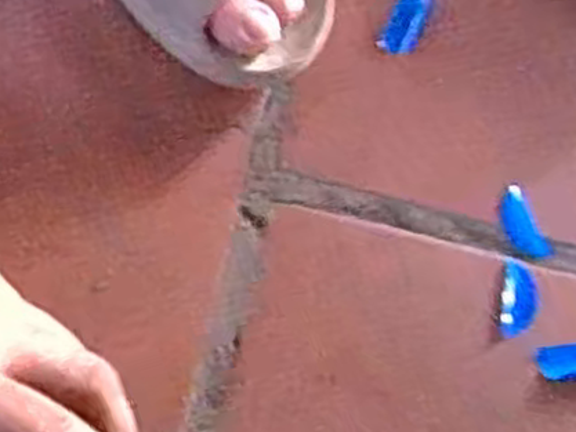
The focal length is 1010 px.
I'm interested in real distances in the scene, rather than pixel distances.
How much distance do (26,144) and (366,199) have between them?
0.618ft

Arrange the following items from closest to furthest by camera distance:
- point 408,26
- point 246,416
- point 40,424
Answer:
point 40,424 → point 246,416 → point 408,26

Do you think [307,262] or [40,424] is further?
[307,262]

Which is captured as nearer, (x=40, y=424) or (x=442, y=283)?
(x=40, y=424)

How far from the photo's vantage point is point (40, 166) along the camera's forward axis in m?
0.546

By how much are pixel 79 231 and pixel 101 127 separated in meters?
0.058

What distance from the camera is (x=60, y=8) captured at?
1.822ft

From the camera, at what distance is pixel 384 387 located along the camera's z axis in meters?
0.518

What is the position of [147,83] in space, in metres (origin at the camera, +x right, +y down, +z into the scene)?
(-0.077, -0.072, 0.546)

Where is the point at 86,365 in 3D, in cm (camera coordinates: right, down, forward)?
(-6.8, 5.0, 33.7)

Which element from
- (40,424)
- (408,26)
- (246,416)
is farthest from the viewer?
(408,26)

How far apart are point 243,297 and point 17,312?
0.669 ft

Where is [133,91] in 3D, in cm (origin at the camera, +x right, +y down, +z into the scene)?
(-8.5, -6.8, 54.8)

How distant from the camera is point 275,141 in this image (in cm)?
54.7

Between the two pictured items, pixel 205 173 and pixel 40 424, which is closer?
pixel 40 424

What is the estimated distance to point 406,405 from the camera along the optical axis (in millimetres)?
517

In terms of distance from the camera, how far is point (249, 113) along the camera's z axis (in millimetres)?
547

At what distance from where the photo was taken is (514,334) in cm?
53.4

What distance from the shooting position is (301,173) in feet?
1.796

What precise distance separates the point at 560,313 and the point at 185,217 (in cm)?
19.7

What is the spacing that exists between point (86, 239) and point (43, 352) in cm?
21.4

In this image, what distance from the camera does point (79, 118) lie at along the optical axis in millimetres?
548

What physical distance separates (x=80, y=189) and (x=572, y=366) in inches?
10.57
